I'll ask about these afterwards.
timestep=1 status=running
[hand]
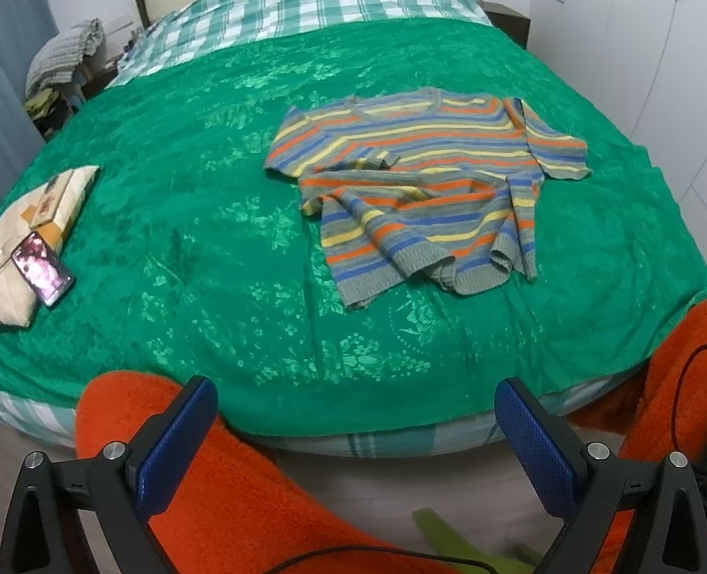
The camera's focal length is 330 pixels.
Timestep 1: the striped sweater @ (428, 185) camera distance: 43cm
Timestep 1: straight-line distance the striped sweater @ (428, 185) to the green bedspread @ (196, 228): 33cm
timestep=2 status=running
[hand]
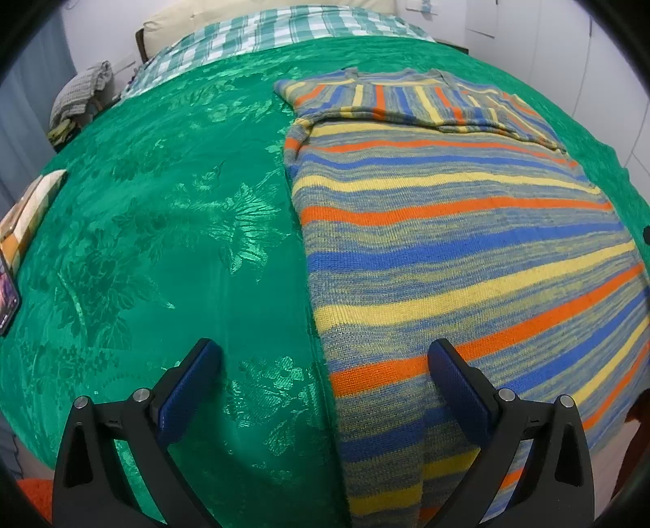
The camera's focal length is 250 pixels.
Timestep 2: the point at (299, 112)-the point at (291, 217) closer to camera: The point at (291, 217)
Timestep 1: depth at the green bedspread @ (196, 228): 43cm
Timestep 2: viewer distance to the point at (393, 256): 12cm
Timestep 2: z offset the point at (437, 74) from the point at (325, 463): 21cm
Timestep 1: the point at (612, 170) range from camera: 44cm
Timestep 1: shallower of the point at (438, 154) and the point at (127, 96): The point at (438, 154)
